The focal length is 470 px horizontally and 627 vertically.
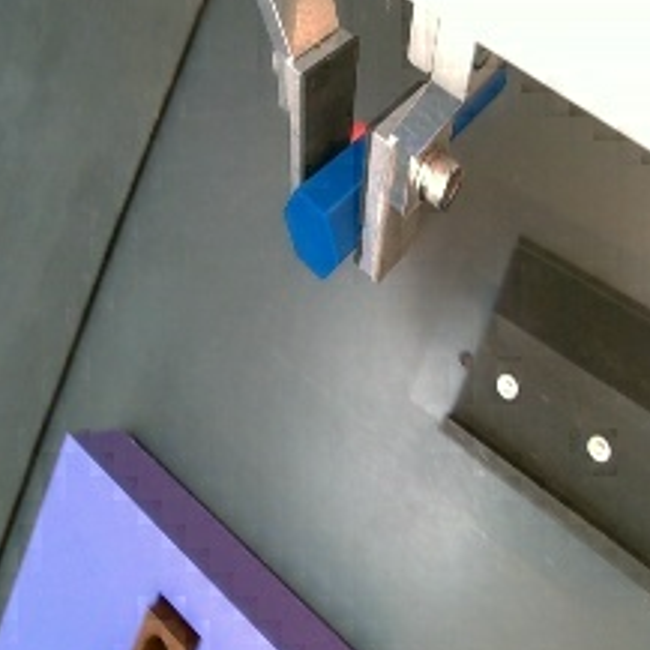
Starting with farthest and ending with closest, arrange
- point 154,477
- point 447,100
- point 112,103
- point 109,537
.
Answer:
point 112,103 > point 154,477 > point 109,537 > point 447,100

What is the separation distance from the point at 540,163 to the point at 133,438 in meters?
0.316

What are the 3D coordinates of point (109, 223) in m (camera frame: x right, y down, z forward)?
(-0.169, -0.060, 0.363)

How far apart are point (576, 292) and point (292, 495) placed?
19.3cm

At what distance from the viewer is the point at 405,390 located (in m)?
0.292

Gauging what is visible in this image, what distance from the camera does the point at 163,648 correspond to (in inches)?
10.94

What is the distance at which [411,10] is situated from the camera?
309mm

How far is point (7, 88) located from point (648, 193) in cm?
40.9

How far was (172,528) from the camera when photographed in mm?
287

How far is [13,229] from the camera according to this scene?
1.106 ft

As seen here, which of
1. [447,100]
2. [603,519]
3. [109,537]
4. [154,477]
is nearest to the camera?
[447,100]

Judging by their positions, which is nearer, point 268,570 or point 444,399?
point 444,399

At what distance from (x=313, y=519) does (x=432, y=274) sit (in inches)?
5.53

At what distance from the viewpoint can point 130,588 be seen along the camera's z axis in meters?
0.283

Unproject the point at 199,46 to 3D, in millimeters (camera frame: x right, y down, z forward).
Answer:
(-99, -165, 363)

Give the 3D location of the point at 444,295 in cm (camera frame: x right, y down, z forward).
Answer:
(7.4, -1.4, 28.9)

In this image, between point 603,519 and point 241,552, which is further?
point 241,552

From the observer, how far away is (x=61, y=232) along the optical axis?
351 mm

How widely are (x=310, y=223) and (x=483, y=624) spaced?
220mm

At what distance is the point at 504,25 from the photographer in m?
0.072

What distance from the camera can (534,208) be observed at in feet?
0.905

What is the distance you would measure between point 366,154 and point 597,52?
0.061 metres

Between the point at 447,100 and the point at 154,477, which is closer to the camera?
the point at 447,100
